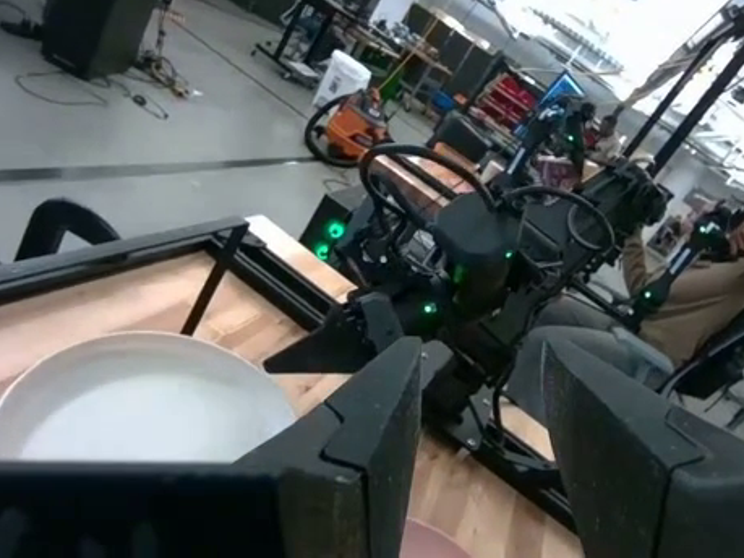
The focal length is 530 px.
[request] Is the white plate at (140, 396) less than 58cm away from the gripper tips or not? True or false?
[reply] true
